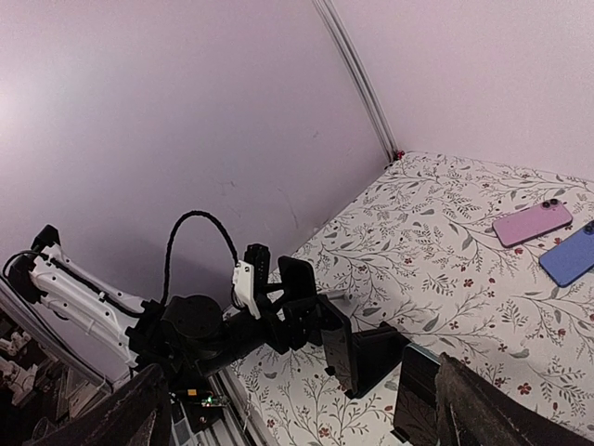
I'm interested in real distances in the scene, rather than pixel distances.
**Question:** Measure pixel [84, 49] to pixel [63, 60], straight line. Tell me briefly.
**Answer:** It comes to 4.9 cm.

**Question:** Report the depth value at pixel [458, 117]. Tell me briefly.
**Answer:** That's 63.3 cm.

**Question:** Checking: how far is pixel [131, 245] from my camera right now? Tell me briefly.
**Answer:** Somewhere near 62.2 cm.

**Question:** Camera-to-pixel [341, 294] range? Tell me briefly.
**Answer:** Maybe 57.0 cm.

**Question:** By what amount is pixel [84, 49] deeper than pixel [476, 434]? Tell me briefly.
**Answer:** Depth difference is 40.2 cm.

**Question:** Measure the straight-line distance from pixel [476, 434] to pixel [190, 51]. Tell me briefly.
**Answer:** About 72.1 cm.

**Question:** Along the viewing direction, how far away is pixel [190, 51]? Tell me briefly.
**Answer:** Depth: 58.0 cm.

